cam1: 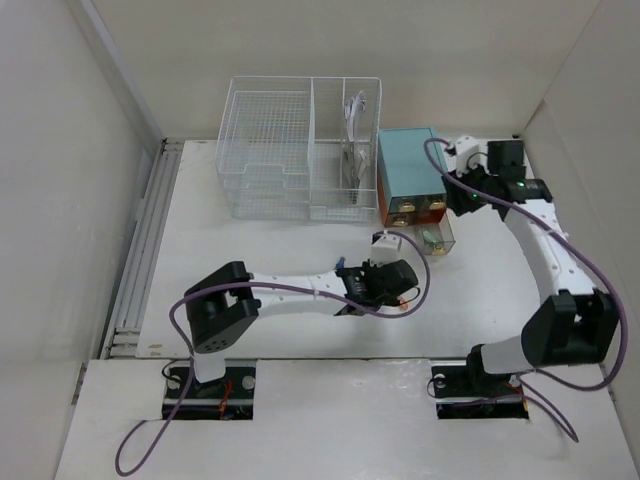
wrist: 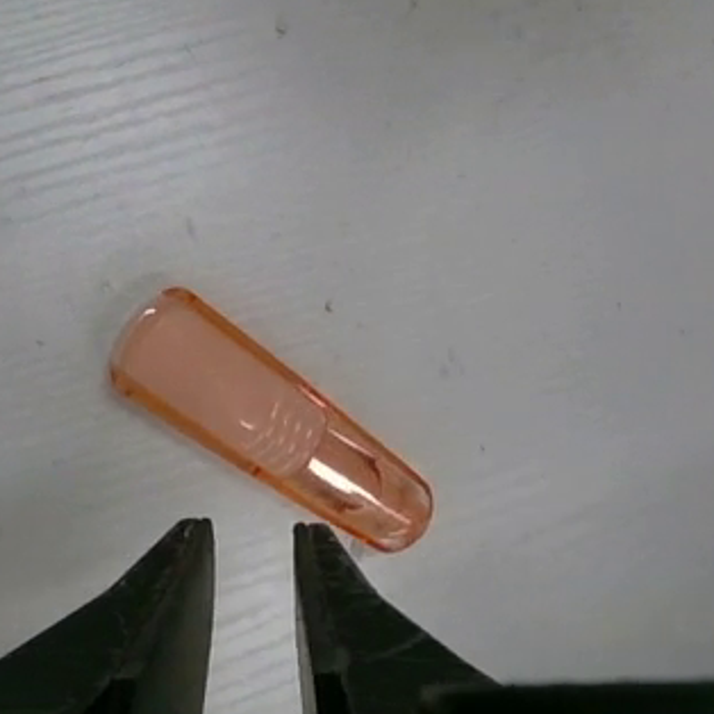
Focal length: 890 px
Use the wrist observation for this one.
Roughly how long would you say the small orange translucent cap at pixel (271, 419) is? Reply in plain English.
That's around 8.6 centimetres.
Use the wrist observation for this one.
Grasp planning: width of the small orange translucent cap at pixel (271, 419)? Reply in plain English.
I'd estimate 2.5 centimetres.
